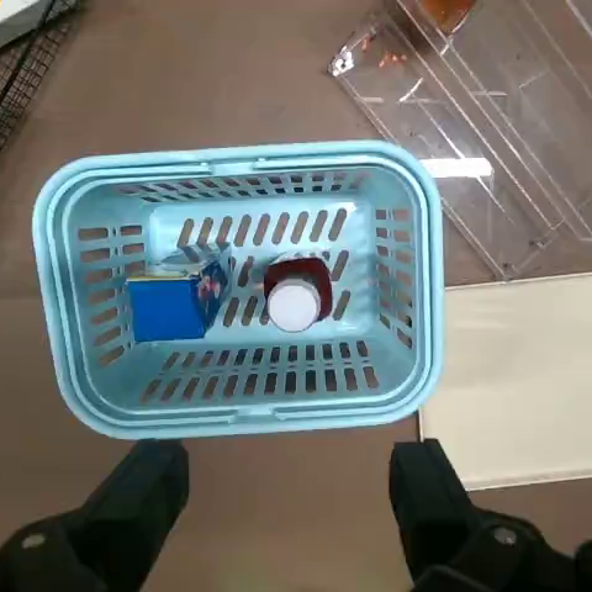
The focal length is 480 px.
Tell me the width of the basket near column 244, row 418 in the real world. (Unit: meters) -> around 0.320 meters
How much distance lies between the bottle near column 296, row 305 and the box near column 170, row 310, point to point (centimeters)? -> around 10.1 centimeters
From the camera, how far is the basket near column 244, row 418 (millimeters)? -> around 408 millimeters
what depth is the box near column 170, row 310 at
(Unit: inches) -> around 14.8 inches
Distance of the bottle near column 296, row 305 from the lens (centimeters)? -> around 36.0 centimeters
